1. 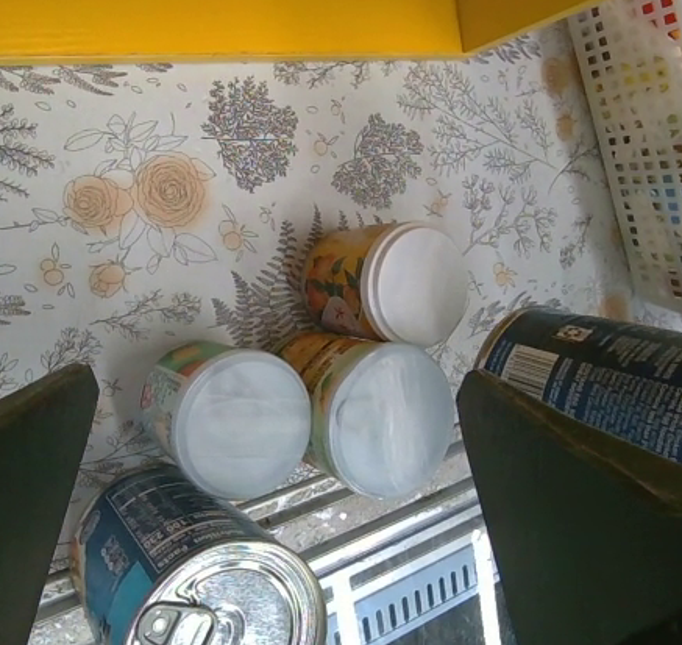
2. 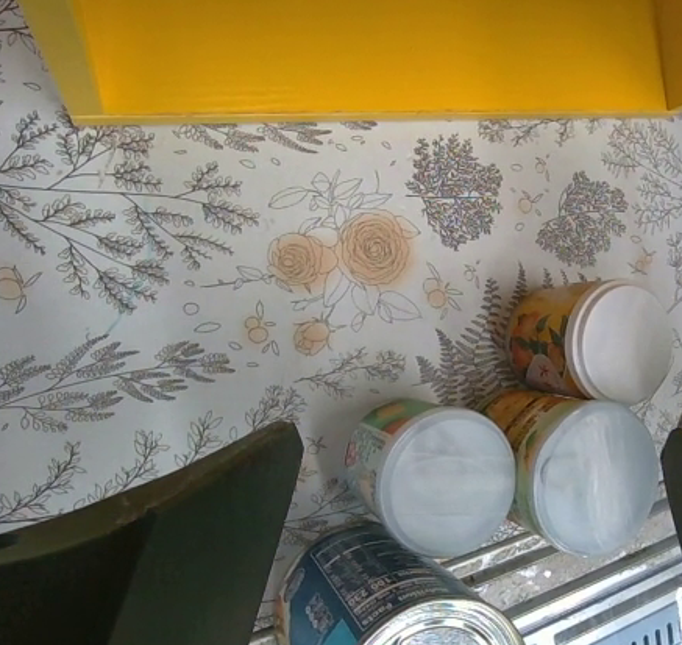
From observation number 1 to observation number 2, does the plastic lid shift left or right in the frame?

right

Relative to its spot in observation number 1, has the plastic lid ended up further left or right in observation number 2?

right

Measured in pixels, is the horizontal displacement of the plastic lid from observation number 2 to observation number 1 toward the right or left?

left

